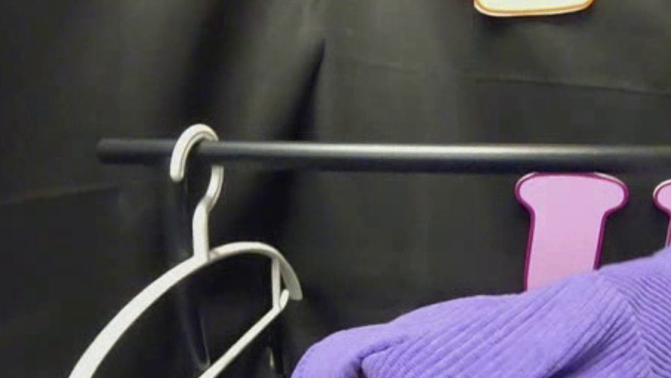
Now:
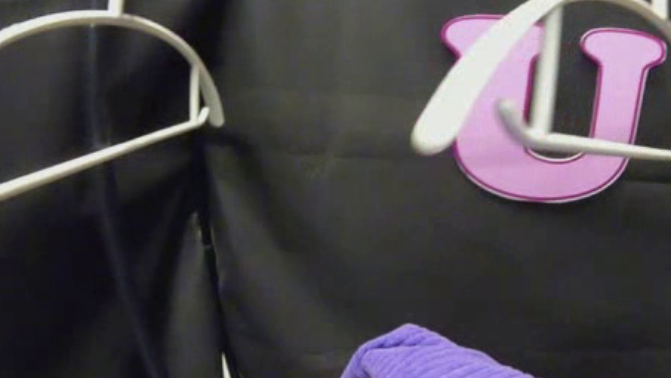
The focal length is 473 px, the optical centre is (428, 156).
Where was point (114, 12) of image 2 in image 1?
[201, 256]
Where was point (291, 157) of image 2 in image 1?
[364, 308]
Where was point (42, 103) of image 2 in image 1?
[116, 286]
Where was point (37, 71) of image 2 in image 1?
[108, 257]
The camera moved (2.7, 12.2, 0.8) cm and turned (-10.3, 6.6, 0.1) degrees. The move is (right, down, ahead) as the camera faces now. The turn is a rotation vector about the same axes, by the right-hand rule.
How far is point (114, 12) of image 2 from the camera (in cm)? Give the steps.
In image 1: (201, 256)
Lens distortion: too large to triangulate
Depth by eye ≈ 22.2 cm
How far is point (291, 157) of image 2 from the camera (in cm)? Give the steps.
In image 1: (364, 308)
Lens distortion: too large to triangulate
Depth by eye ≈ 62.5 cm
